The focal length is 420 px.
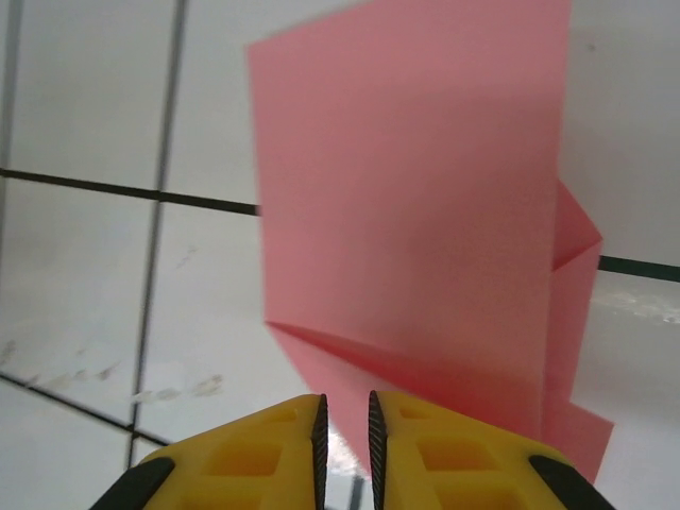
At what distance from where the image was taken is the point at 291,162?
0.145 m

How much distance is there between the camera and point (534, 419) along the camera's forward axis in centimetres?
10.9

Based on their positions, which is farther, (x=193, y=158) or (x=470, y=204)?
(x=193, y=158)

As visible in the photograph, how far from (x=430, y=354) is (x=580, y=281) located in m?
0.045

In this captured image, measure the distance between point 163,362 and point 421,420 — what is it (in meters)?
0.130

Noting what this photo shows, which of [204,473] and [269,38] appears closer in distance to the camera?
[204,473]

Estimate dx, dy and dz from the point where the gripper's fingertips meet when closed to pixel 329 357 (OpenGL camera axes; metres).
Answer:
(-0.005, 0.002, -0.047)

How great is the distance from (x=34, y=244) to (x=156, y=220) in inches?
3.00

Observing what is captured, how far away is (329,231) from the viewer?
0.136 m

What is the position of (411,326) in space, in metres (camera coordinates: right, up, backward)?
(0.021, -0.019, -0.121)

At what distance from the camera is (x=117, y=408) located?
0.592 feet

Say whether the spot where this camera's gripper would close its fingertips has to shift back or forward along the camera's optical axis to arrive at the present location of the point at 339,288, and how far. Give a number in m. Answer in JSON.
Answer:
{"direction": "forward", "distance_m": 0.042}

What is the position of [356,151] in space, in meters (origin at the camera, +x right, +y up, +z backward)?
(0.005, 0.033, -0.128)

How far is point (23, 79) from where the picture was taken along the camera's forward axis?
197 mm

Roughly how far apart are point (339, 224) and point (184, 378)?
0.301 ft

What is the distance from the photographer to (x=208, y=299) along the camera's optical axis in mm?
162

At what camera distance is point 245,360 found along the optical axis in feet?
0.513

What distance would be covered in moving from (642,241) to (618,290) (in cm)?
1.4

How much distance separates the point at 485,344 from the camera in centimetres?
11.0

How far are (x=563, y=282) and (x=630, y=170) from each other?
0.035 m

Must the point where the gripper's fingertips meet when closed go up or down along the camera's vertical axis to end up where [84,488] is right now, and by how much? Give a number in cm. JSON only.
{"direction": "down", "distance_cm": 7.0}

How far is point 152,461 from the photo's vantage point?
0.063m

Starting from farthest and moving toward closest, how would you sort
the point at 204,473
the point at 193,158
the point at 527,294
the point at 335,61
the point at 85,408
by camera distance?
the point at 85,408 > the point at 193,158 > the point at 335,61 > the point at 527,294 > the point at 204,473

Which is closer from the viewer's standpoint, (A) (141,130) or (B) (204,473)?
(B) (204,473)

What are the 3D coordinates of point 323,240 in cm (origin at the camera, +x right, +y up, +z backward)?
(-0.5, 0.6, -13.8)

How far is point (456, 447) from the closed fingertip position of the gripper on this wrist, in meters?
0.029

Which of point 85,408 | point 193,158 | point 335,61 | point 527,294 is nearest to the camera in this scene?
point 527,294
